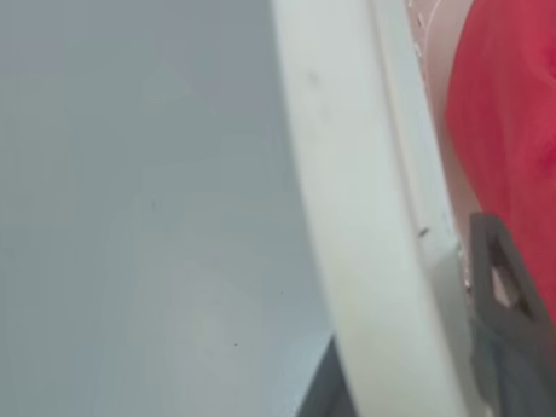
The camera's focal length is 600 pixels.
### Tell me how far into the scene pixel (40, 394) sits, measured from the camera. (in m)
Roughly 0.426m from the viewpoint.

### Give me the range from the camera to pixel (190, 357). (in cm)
Roughly 33.9cm.

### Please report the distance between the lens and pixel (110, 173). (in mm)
It's 422mm away.

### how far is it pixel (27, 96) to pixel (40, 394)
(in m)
It comes to 0.191m.

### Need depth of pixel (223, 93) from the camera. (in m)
0.379m from the camera.

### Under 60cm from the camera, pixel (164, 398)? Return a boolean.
true

